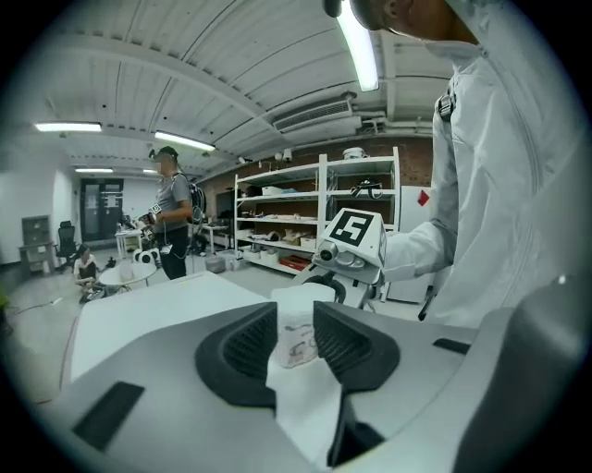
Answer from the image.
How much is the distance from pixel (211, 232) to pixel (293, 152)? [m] 3.35 m
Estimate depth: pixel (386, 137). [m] 2.14 m
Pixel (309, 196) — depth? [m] 2.29 m
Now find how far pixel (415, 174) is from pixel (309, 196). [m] 2.06 m
